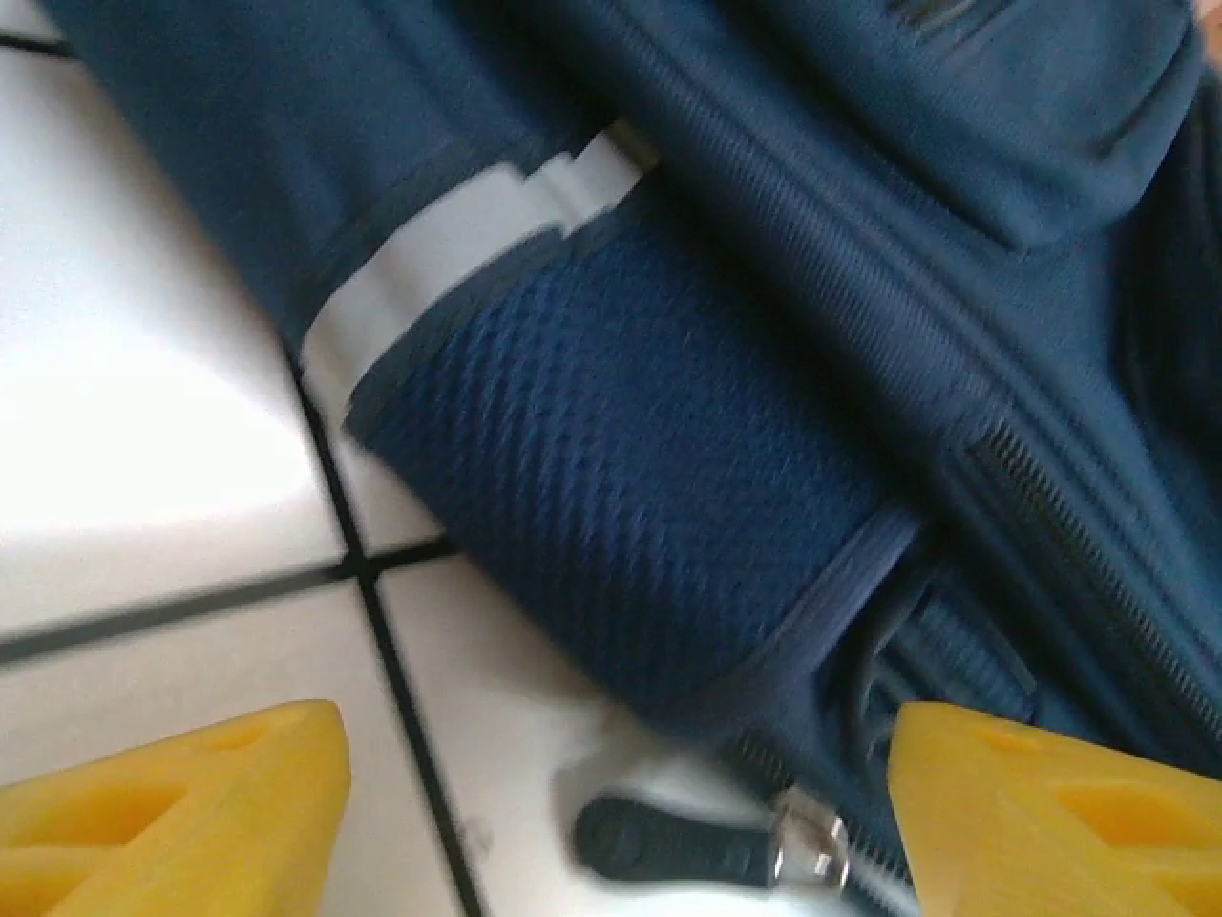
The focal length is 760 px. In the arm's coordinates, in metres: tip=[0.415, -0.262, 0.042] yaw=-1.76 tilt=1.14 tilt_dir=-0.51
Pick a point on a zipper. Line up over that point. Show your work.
Zipper: pixel (1003, 457)
Going straight down, the gripper lands at: (498, 779)
Offset right in the picture ≈ 0.039 m
Offset up in the picture ≈ 0.036 m
Picture right, in the arm's axes = (cos(yaw), sin(yaw)) = (cos(-1.76), sin(-1.76)) = (-0.188, -0.982)
Picture up, in the arm's axes = (-sin(yaw), cos(yaw)) = (0.982, -0.188)
Move = offset right · picture right + offset up · picture up = 0.039 · (-0.188, -0.982) + 0.036 · (0.982, -0.188) = (0.028, -0.045) m
New position = tip + move = (0.415, -0.262) + (0.028, -0.045) = (0.443, -0.307) m
Distance to move = √(0.028² + (-0.045)²) = 0.053 m
Lined up to begin with (within 0.02 m)? 0.053 ≥ 0.02, so no
